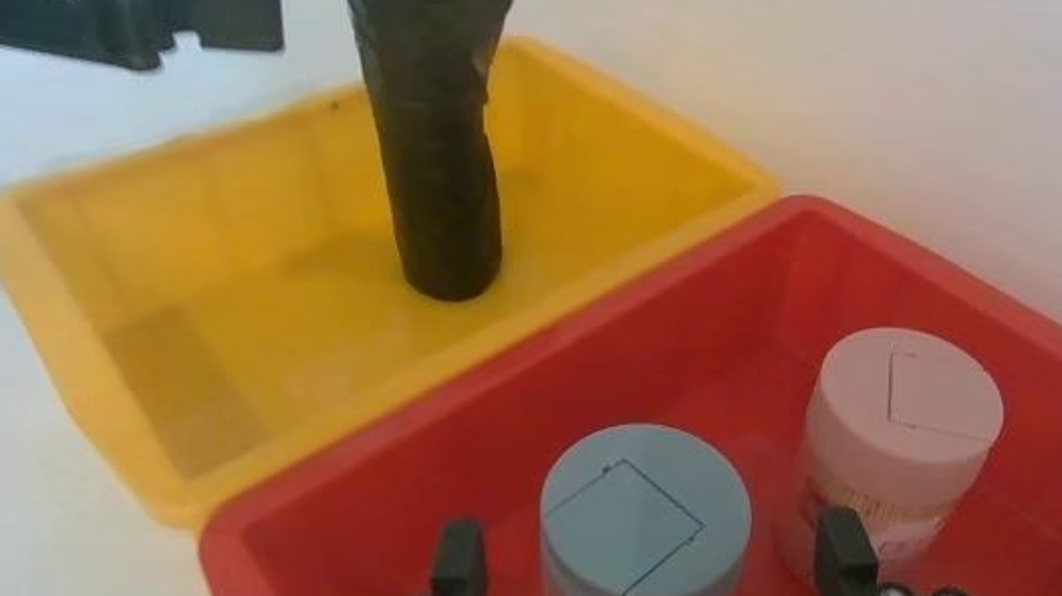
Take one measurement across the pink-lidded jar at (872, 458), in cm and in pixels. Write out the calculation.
Physical size ≈ 4.7 cm
Opposite edges: (804, 437), (967, 488)
Apparent size = sqrt((967 - 804)^2 + (488 - 437)^2) = 171 px
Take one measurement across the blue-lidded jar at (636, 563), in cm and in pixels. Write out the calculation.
Physical size ≈ 4.6 cm
Opposite edges: (543, 563), (740, 563)
Apparent size = 740 - 543 = 197 px
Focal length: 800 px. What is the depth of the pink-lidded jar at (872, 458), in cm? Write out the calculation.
Distance from the camera = focal length * physical size / apparent size = 800 * 4.7 / 171 = 22.0 cm
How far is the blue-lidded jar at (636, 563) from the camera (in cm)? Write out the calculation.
Distance from the camera = focal length * physical size / apparent size = 800 * 4.6 / 197 = 18.7 cm
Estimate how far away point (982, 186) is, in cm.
33.2
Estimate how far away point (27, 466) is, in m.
0.31
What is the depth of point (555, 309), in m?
0.28
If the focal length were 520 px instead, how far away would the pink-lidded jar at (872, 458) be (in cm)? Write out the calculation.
Distance from the camera = focal length * physical size / apparent size = 520 * 4.7 / 171 = 14.3 cm
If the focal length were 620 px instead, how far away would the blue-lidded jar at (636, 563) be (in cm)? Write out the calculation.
Distance from the camera = focal length * physical size / apparent size = 620 * 4.6 / 197 = 14.5 cm
